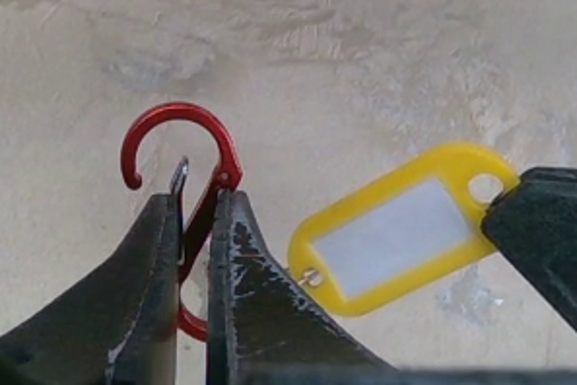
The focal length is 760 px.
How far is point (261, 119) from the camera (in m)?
0.302
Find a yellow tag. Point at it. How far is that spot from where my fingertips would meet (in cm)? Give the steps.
Where the fingertips would meet: pixel (201, 211), depth: about 14.8 cm
Yellow tag: pixel (403, 232), depth: about 14.2 cm
Ahead = object depth - fingertip depth = 14.2 - 14.8 = -0.6 cm
Right of the fingertips: about 3.8 cm
Down from the fingertips: about 0.3 cm
Total distance = sqrt(ahead^2 + right^2 + down^2) = sqrt((-0.6)^2 + 3.8^2 + 0.3^2) = 3.9 cm
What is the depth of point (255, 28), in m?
0.312
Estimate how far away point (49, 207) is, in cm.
25.5
